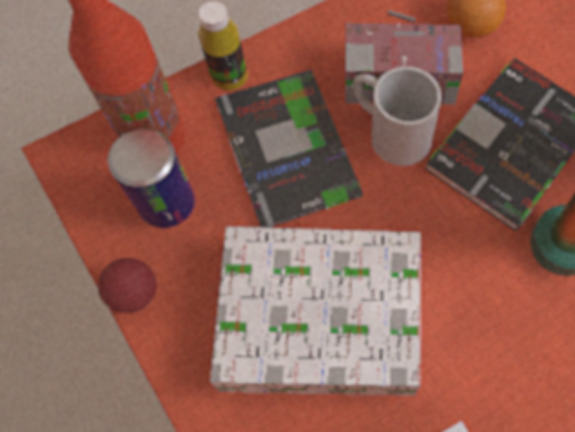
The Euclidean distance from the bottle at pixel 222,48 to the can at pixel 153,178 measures 19.4 cm.
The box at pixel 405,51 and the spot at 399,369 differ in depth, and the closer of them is the spot at 399,369.
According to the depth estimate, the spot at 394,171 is 88.6 cm from the camera.
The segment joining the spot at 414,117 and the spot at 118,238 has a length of 38.2 cm.
